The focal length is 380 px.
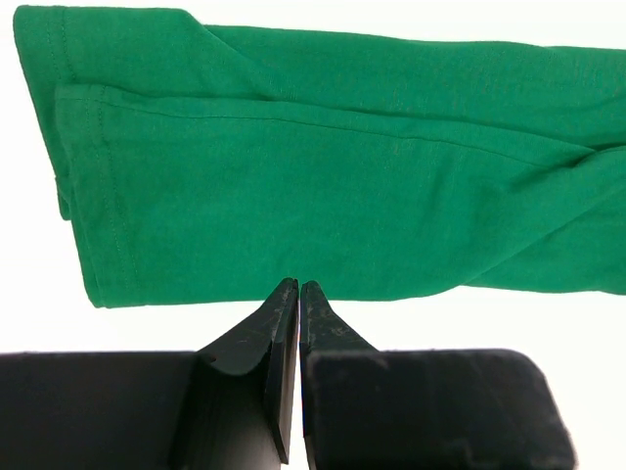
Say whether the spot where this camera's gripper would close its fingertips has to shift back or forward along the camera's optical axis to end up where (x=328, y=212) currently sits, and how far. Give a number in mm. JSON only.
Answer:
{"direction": "forward", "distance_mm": 84}

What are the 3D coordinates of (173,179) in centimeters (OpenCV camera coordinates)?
(-7.9, -3.4, 21.3)

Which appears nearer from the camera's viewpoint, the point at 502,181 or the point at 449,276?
the point at 502,181

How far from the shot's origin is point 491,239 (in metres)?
0.249

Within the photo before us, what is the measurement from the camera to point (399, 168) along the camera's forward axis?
0.743ft

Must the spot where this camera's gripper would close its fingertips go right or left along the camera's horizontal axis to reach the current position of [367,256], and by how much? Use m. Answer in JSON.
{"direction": "right", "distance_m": 0.039}

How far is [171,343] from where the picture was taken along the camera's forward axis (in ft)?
0.847

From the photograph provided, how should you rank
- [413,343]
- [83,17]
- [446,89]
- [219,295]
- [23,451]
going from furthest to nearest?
[413,343]
[219,295]
[446,89]
[83,17]
[23,451]

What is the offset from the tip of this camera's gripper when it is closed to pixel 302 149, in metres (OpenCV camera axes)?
(-0.002, -0.068, 0.066)

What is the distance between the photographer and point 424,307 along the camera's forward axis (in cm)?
27.7

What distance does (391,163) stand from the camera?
0.737 feet

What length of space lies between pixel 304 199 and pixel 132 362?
7.76 inches

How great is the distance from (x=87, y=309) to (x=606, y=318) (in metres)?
0.389

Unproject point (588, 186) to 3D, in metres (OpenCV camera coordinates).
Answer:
(0.172, -0.034, 0.239)

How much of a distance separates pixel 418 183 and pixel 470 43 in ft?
0.271

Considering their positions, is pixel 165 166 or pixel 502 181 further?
pixel 502 181

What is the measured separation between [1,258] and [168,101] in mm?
140

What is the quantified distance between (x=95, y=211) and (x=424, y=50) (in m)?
0.203

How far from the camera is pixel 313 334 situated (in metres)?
0.088

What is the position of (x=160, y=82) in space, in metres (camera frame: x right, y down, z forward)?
(-0.080, -0.082, 0.197)

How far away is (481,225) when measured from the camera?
244mm

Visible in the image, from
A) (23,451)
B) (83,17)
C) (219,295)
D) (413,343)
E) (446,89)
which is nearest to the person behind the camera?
(23,451)

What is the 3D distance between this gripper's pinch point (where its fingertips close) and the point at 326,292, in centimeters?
10.8

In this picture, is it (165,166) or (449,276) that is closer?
(165,166)

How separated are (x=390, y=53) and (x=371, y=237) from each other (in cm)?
10.6

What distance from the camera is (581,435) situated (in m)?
0.355

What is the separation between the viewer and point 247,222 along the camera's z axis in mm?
228
